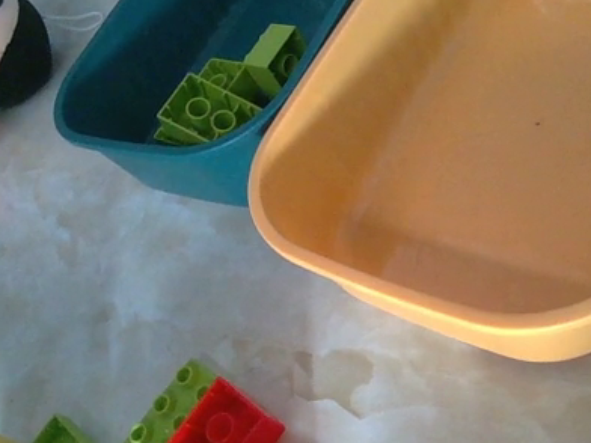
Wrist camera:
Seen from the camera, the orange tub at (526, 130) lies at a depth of 27.3 centimetres.
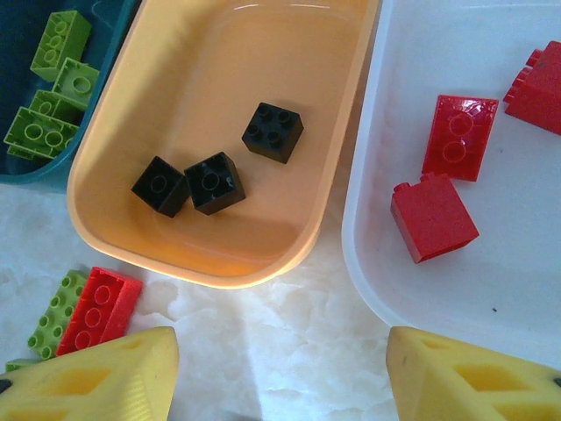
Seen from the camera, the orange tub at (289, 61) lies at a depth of 27.1 centimetres.
